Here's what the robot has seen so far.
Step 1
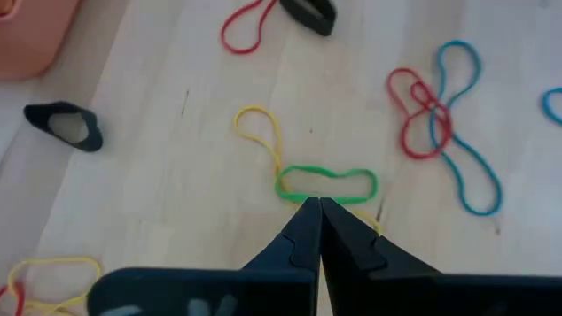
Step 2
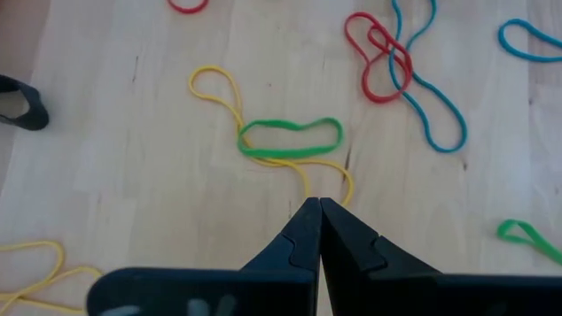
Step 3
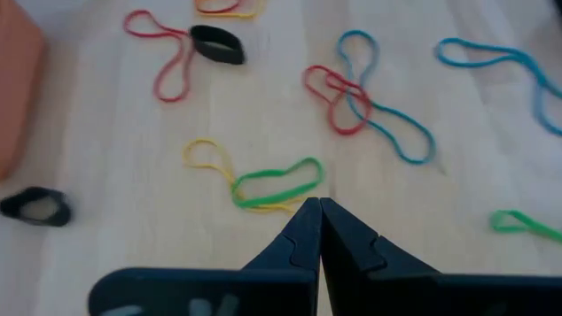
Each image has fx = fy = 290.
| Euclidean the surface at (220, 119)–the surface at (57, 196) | 0.148 meters |
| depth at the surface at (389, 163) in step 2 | 0.207 meters |
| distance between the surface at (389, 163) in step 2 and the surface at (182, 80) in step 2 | 0.164 meters |
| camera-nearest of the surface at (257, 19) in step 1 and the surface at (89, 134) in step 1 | The surface at (89, 134) in step 1 |
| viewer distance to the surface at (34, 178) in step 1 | 0.216 meters |
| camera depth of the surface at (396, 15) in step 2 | 0.227 meters |
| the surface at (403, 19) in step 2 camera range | 0.227 meters |
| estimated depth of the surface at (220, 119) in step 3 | 0.257 meters |
